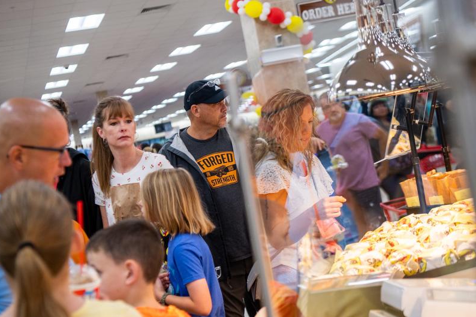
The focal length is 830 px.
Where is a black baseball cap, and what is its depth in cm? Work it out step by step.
Location: (203, 93)
Edge pixels: (184, 97), (222, 88)
Size in pixels = √((222 − 184)² + (97 − 88)²) = 39 px
True size ≈ 21.6 cm
Distance = focal length × true size ÷ size in pixels = 830 × 21.6 ÷ 39 = 459.7 cm
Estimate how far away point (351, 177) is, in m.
3.076
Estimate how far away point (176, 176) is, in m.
3.683
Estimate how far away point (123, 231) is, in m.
2.854
